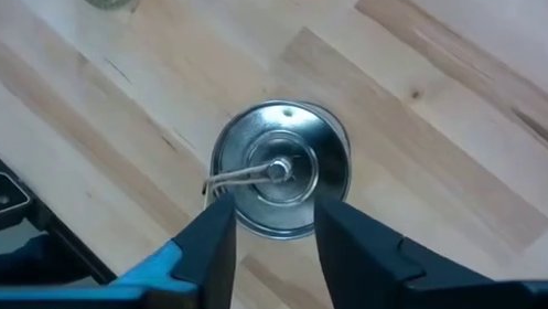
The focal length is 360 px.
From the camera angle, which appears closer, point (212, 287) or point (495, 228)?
point (212, 287)

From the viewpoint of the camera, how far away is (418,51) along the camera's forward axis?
25.4 centimetres

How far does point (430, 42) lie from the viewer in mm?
251

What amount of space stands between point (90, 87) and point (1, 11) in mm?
120

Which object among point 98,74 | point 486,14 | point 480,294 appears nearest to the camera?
point 480,294

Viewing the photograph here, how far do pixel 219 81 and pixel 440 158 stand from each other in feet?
0.57

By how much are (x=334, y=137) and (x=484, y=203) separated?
128mm

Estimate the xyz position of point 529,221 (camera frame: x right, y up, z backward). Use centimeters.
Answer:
(17.3, -4.5, -25.4)

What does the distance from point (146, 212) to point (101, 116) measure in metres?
0.09

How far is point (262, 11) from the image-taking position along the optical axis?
270mm

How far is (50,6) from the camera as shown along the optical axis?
0.30m

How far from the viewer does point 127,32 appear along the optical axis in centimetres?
29.3

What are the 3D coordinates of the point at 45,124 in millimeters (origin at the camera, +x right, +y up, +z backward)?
(-214, 28, -318)

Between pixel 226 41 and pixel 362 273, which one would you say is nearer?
pixel 362 273

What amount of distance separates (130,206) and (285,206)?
6.45 inches

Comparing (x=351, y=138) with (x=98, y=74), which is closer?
(x=351, y=138)

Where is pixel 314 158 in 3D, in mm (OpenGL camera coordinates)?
(23, -2, -212)

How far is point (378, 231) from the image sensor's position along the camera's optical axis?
0.08 m

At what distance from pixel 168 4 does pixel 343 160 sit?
191mm

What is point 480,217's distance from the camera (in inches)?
10.21

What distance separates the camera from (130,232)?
1.030 feet

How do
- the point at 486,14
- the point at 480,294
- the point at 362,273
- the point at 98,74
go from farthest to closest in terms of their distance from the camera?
the point at 98,74 → the point at 486,14 → the point at 362,273 → the point at 480,294

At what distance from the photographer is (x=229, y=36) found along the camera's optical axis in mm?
277
